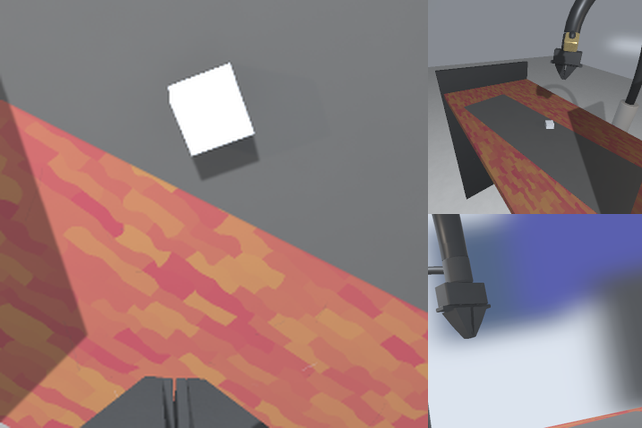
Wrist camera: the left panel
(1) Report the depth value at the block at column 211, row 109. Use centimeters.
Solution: About 31.4 centimeters.
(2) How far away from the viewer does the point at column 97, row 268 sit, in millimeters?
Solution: About 379 millimeters.
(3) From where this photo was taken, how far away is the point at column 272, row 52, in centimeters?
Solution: About 32.6 centimeters.
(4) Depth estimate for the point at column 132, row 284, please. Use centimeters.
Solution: About 38.7 centimeters.
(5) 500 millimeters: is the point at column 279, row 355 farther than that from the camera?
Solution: No.
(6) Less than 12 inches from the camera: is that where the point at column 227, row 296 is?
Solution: No.
